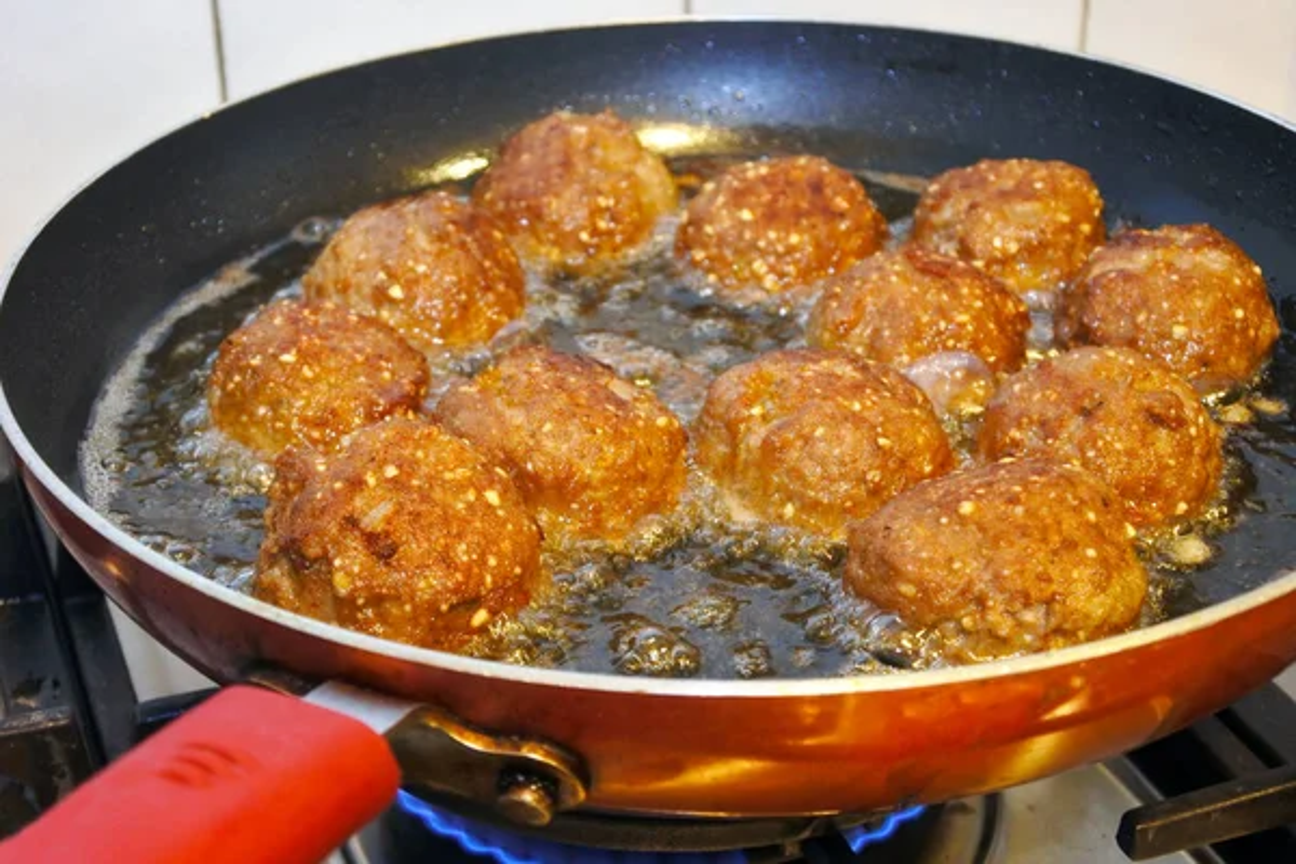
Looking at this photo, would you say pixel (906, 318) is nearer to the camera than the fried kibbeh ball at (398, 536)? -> No.
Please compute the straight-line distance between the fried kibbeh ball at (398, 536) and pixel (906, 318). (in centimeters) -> Around 14.4 cm, point to point.
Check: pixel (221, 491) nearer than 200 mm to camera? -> No.
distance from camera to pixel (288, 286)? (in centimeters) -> The depth is 54.3 cm.
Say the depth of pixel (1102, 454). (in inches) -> Pixel (1102, 454) sits about 17.7 in away.
